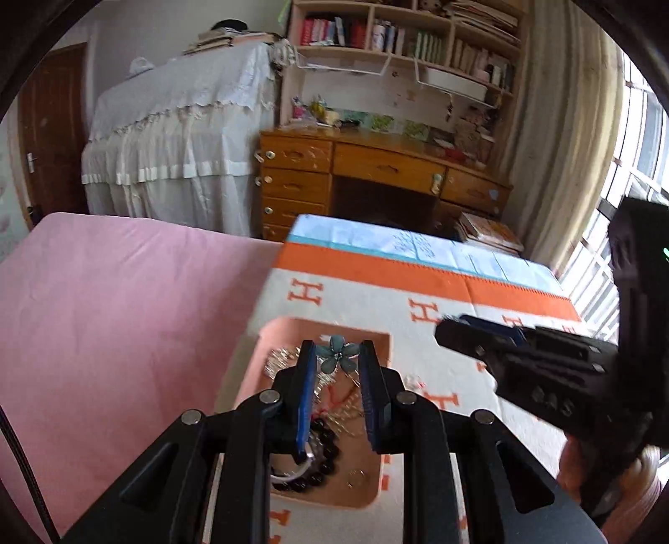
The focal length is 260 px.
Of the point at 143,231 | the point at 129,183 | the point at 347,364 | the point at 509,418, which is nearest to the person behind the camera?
the point at 347,364

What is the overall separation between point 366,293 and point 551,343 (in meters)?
0.267

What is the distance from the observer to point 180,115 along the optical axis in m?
0.913

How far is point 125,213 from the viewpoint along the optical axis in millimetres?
1202

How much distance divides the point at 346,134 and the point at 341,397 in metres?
1.169

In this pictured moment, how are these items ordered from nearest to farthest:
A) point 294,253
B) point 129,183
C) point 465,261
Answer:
point 294,253 → point 465,261 → point 129,183

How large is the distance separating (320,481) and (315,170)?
1123mm

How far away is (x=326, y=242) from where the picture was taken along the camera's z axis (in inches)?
18.17

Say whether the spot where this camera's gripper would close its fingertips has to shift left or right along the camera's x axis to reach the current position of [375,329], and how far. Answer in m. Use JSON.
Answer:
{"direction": "right", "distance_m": 0.055}

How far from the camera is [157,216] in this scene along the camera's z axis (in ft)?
3.858

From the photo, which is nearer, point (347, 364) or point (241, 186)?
point (347, 364)

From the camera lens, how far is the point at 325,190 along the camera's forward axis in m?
1.130

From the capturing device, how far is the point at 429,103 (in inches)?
45.69

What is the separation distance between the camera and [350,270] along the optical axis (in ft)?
1.329

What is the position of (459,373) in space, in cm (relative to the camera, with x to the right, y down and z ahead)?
(15.8, 11.2, 28.0)

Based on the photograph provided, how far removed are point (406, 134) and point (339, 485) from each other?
1634 millimetres

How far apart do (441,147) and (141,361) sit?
1.609m

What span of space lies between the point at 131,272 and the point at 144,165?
3.036 feet

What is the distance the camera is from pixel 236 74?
859mm

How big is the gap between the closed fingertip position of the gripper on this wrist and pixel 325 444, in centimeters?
13.2

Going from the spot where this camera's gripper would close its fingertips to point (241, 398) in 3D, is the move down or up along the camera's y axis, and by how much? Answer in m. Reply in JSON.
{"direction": "down", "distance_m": 0.064}

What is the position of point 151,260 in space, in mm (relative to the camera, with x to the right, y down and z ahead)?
(-481, -61, 558)

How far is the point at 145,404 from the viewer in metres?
0.307

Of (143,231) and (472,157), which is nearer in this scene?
(143,231)

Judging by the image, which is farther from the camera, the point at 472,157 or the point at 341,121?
the point at 341,121

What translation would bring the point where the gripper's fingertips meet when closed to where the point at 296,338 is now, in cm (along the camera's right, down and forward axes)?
(-4.0, 2.6, 14.7)

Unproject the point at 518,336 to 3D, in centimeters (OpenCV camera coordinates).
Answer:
(12.2, 3.4, 13.5)
